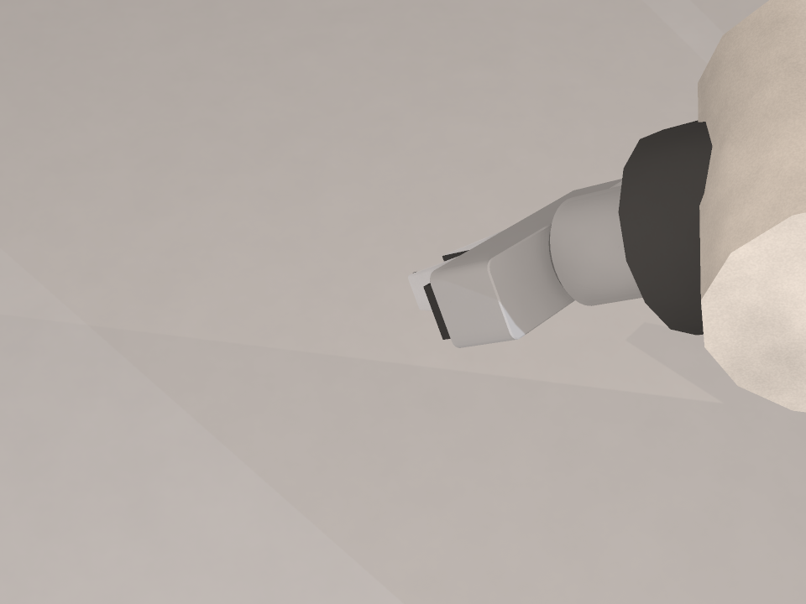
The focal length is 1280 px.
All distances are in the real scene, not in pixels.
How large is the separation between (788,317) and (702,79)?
0.375 feet

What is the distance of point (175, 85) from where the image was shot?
194.8 cm

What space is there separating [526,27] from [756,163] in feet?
5.51

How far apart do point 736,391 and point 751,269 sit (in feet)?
3.90

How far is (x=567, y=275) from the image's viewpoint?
1.671ft

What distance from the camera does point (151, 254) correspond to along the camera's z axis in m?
1.71

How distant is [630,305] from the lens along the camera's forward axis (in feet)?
5.38

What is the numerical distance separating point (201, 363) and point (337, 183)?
36.3 centimetres

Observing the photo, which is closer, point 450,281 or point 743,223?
point 743,223

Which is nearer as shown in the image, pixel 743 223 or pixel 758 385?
pixel 743 223

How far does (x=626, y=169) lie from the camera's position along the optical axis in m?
0.47

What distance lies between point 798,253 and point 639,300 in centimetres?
126.6

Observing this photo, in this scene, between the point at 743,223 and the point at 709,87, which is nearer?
the point at 743,223

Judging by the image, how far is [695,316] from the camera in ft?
1.54

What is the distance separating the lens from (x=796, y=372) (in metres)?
0.43

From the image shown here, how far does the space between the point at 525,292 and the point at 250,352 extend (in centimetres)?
111.9

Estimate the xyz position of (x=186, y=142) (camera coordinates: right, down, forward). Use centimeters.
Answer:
(-31.5, -23.3, 186.1)

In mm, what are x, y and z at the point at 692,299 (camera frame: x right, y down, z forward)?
(104, -1, 460)

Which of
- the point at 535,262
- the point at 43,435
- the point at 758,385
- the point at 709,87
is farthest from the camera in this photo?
the point at 43,435

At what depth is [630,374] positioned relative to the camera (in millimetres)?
1565

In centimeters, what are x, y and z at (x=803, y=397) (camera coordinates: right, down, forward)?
(13.9, 3.3, 44.3)

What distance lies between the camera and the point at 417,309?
1639 mm

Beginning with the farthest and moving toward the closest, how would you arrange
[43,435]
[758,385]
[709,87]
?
[43,435] → [709,87] → [758,385]
